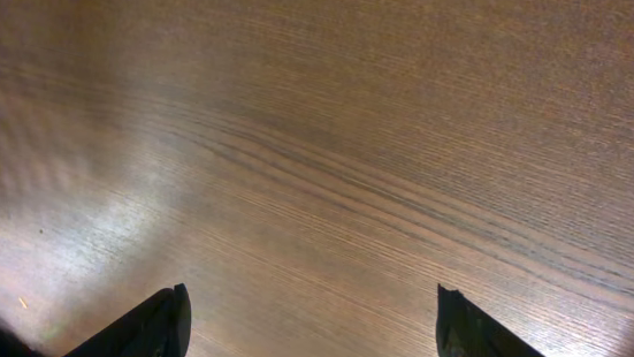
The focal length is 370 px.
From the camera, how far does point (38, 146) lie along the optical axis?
1.208 feet

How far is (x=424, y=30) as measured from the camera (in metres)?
0.24

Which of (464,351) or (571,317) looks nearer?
(464,351)

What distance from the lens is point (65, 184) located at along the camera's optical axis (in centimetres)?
36.6

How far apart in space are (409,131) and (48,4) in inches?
13.49

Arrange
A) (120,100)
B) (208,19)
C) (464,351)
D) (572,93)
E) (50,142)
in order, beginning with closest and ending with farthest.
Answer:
(464,351), (572,93), (208,19), (120,100), (50,142)

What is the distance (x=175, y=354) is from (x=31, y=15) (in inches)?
15.52

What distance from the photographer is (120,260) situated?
0.36m

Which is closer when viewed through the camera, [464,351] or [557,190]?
[464,351]

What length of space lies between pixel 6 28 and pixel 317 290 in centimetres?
39.1

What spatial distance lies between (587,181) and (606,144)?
2.4 centimetres

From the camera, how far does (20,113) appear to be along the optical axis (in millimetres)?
368

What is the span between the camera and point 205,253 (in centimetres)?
32.7

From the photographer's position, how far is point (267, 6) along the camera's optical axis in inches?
10.55

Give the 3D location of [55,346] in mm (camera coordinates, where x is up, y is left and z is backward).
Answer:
(-194, 302, -419)

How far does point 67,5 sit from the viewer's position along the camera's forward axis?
1.061ft

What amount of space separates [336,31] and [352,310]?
0.21 metres

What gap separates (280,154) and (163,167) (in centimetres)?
11.3

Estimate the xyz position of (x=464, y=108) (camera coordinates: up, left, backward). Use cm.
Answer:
(4.5, -9.4, -24.1)

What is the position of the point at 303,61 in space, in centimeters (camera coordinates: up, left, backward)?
(8.4, 1.0, -26.8)

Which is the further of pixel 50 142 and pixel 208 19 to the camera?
pixel 50 142

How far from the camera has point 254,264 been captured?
313 millimetres

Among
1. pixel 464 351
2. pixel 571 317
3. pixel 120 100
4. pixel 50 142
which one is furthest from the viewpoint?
pixel 50 142
